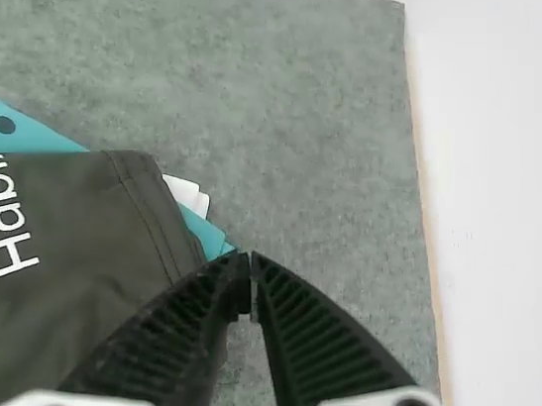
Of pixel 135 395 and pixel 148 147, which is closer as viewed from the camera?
pixel 135 395

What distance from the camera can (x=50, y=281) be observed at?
24.1cm

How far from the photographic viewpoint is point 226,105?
1.201ft

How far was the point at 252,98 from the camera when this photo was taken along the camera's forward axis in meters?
0.38

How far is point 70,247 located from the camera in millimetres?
250

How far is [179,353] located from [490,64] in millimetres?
423

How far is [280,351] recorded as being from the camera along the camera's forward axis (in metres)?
0.10

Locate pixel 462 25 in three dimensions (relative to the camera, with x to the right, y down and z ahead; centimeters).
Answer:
(19.2, -17.8, 44.4)

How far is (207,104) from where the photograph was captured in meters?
0.36

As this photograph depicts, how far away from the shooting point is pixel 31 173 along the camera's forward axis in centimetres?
24.8

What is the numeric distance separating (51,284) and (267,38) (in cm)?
27.4

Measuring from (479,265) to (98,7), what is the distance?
38.2 cm

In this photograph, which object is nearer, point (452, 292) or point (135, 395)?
point (135, 395)

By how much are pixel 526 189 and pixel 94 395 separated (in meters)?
0.39

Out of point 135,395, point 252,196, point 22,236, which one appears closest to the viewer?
point 135,395

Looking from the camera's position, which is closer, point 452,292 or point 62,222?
point 62,222

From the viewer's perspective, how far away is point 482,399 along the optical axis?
0.39 metres

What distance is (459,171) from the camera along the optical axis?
432mm

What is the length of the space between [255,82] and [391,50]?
7.28 inches

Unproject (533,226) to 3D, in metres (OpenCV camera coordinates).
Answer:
(0.221, 0.020, 0.369)

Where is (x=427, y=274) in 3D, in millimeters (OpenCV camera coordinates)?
(153, 70, 429)

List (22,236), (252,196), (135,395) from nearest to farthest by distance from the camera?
(135,395), (22,236), (252,196)
